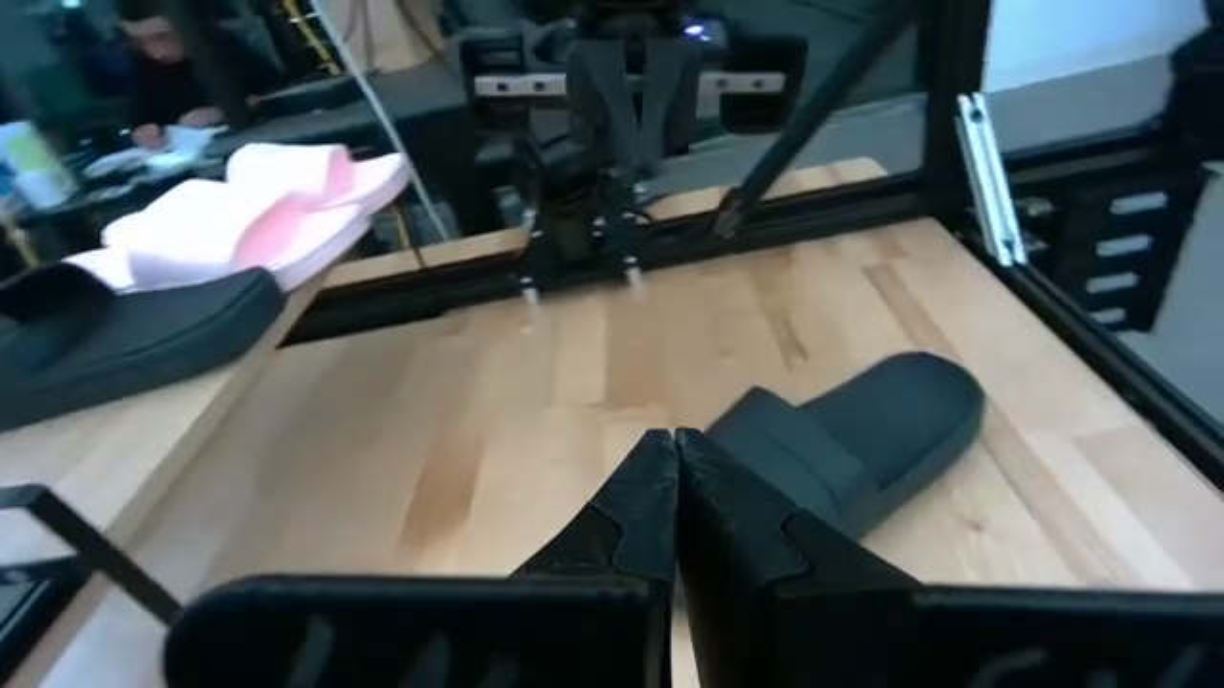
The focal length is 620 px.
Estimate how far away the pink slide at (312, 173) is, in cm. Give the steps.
Actual size ≈ 12.6 cm
Opposite edges: (229, 163), (403, 185)
Apparent size = √((403 − 229)² + (185 − 163)²) = 175 px
Depth = focal length × actual size ÷ apparent size = 620 × 12.6 ÷ 175 = 44.6 cm
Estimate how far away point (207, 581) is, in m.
0.415
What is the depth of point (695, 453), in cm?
9.2
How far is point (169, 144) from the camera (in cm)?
196.4
